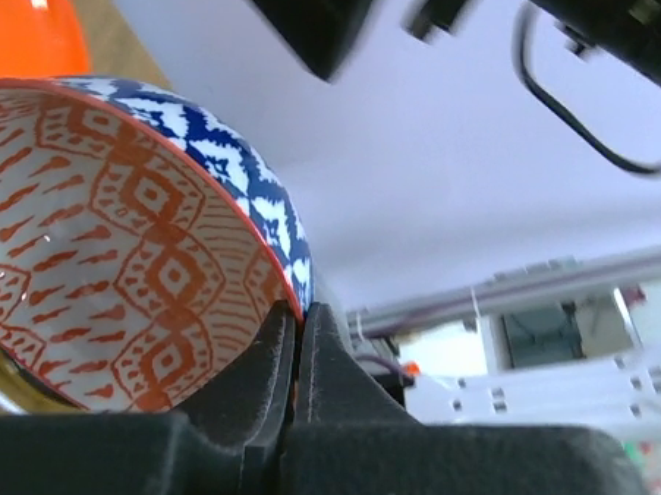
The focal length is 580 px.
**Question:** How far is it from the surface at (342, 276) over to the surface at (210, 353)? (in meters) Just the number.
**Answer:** 0.608

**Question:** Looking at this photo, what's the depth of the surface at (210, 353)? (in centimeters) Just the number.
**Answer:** 18.5

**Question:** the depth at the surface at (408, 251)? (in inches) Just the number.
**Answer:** 29.6

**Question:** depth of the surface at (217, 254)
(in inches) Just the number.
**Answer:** 6.9

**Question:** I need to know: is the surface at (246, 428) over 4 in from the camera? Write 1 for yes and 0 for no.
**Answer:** 0

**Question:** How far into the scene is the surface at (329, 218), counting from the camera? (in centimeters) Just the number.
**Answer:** 70.5

